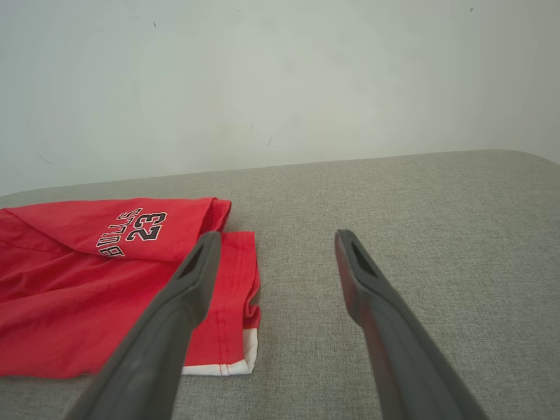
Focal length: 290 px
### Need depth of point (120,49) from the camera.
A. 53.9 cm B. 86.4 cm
A

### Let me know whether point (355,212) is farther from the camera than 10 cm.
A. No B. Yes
B

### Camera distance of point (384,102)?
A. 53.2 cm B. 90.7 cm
A

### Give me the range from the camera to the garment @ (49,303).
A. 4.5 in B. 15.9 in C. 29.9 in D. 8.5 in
D

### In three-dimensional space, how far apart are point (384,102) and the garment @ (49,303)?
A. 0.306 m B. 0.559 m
B

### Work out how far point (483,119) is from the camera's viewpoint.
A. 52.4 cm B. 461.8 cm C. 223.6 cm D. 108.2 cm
A

